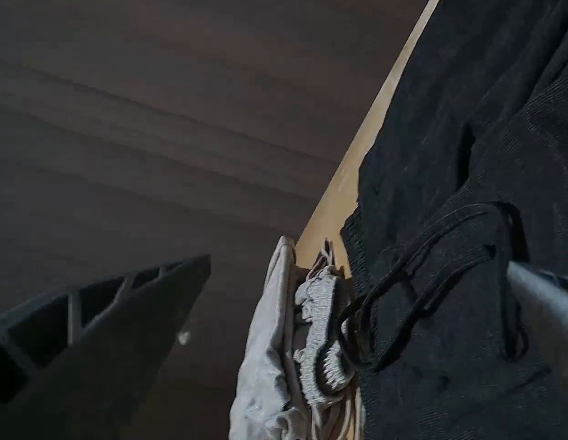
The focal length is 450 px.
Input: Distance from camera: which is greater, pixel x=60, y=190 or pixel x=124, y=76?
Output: pixel x=60, y=190
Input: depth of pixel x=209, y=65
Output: 1100mm
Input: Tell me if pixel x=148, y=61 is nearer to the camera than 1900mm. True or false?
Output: true
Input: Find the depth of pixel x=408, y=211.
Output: 365mm
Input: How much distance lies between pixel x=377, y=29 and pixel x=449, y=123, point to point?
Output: 768mm
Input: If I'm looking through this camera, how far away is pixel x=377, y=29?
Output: 984mm
